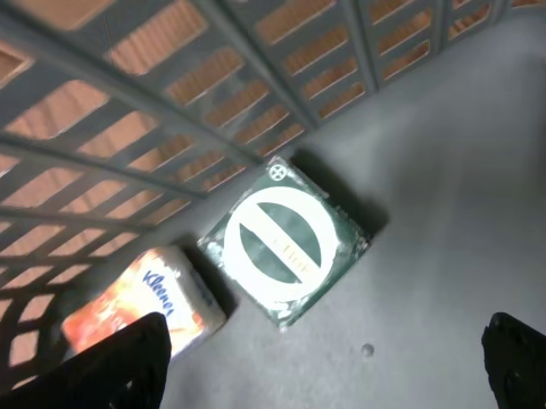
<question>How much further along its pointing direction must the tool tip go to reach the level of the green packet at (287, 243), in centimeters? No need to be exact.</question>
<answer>Looks like 8 cm.</answer>
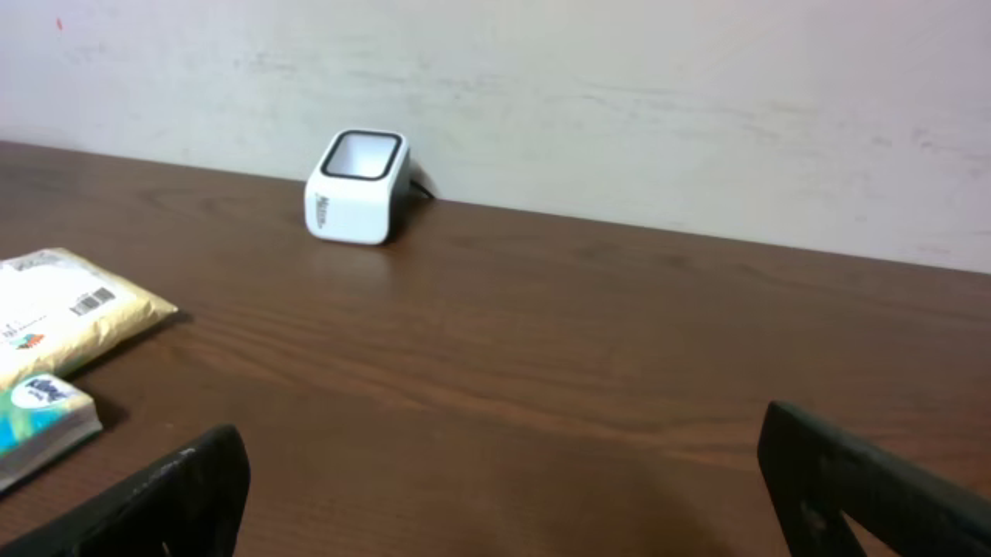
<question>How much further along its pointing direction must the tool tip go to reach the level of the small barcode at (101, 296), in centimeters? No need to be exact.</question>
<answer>Looks like 24 cm.</answer>
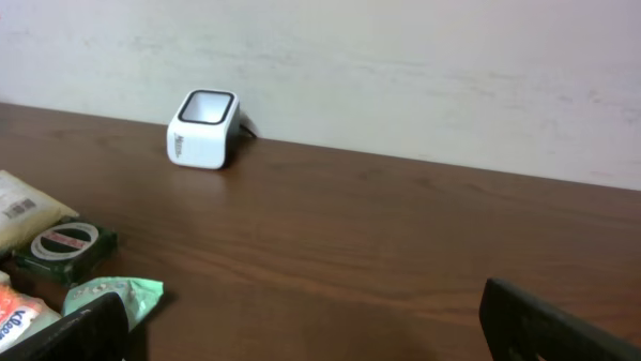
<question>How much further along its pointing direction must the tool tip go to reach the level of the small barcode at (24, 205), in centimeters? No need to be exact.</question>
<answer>Looks like 24 cm.</answer>
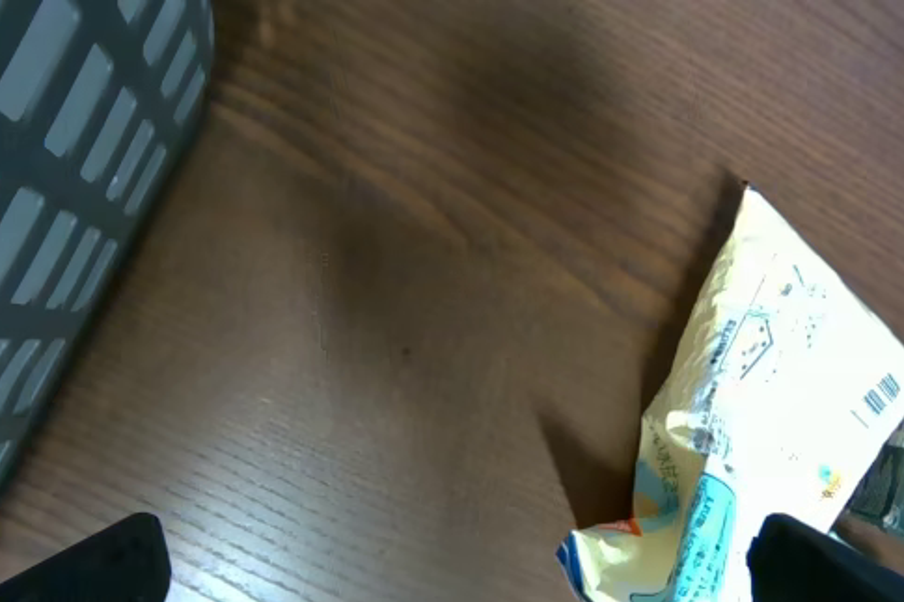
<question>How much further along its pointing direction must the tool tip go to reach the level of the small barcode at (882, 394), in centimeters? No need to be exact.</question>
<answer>Looks like 16 cm.</answer>
